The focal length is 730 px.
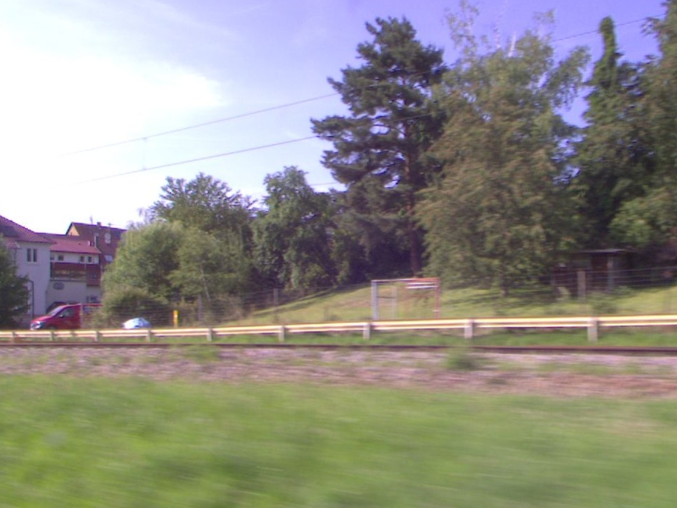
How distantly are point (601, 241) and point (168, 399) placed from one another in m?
30.5

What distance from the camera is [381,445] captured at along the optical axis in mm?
6024

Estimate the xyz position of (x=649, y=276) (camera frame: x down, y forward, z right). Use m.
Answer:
(0.99, 34.47, 15.37)

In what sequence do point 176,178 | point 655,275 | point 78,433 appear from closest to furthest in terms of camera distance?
point 78,433 < point 655,275 < point 176,178

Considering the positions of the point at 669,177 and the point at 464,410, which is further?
the point at 669,177

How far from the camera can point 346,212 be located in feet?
162

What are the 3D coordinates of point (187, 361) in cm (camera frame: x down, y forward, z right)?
(222, 1580, -317)

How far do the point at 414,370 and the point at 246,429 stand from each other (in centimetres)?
541

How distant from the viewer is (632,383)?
10.0 m

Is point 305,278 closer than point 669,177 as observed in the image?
No

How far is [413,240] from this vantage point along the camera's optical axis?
1947 inches

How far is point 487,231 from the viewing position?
115ft

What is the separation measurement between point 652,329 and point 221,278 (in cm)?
3372

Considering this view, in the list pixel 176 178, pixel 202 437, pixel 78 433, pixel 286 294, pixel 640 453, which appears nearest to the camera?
pixel 640 453

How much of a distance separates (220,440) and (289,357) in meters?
9.24

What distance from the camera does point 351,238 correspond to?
5506 cm

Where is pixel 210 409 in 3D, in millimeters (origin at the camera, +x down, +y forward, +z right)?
(1621, 7949, -1374)

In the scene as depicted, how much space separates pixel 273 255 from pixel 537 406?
48.1m

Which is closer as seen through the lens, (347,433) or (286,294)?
(347,433)

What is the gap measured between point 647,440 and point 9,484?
5174mm

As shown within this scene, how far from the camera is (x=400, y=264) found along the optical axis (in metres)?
55.8

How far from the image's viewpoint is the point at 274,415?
749cm

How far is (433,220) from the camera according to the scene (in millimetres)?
37642
